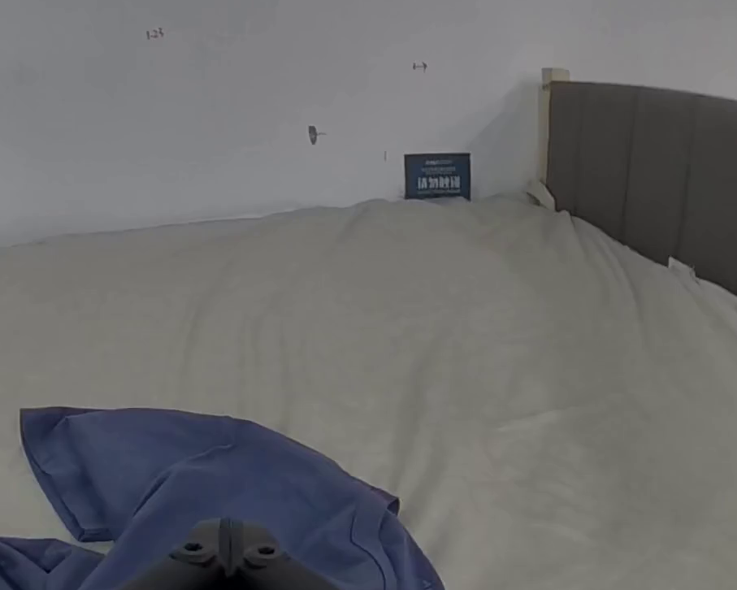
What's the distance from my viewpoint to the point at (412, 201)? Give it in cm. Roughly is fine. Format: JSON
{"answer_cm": 110}

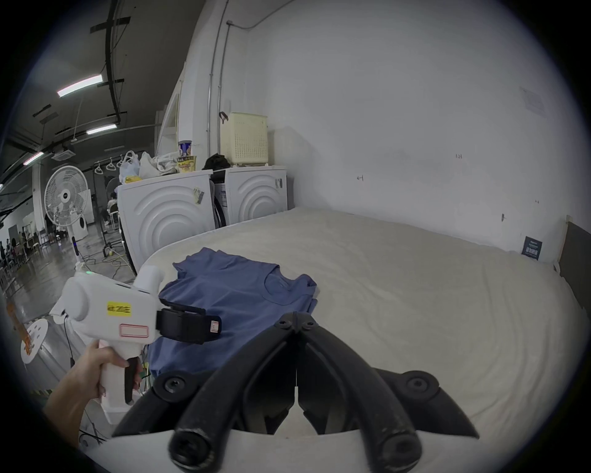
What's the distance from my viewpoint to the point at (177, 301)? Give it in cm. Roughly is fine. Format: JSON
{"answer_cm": 35}

